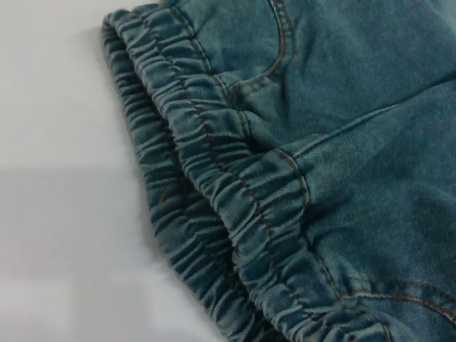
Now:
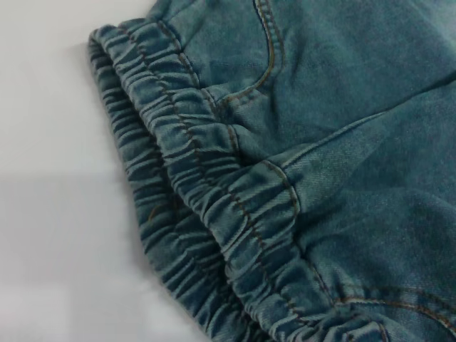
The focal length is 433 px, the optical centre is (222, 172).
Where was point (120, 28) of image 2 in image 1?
[134, 12]
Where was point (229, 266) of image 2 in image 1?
[236, 252]
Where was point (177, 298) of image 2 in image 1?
[184, 280]
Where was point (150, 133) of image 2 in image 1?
[162, 117]
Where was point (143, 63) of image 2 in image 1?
[156, 47]
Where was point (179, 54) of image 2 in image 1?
[191, 40]
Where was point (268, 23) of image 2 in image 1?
[279, 12]
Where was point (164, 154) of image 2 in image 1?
[175, 138]
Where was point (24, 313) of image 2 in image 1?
[36, 290]
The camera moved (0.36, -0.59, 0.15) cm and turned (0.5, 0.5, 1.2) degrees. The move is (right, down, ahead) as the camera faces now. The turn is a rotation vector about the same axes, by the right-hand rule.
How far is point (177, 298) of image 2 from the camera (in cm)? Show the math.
In image 1: (184, 280)
Lens distortion: small
Corrected for the turn = (184, 280) rotated by (-0.5, -0.5, -1.2) degrees = (182, 285)
Shift in y = 285 − 298 = -13 px
Pixels from centre = 285 − 172 = 113 px
Depth = (focal length × move down − pixels from centre × move ahead) / shift = (433 × (-0.59) − 113 × 0.15) / (-13) = (-255.47 − 16.95) / (-13) = -272.42 / (-13) = 21.0 cm
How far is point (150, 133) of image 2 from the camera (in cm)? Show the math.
In image 1: (162, 117)
Lens distortion: small
Corrected for the turn = (162, 117) rotated by (-0.5, -0.5, -1.2) degrees = (157, 122)
Shift in y = 122 − 133 = -11 px
Pixels from centre = 122 − 172 = -50 px
Depth = (focal length × move down − pixels from centre × move ahead) / shift = (433 × (-0.59) − (-50) × 0.15) / (-11) = (-255.47 − (-7.5)) / (-11) = -247.97 / (-11) = 22.5 cm
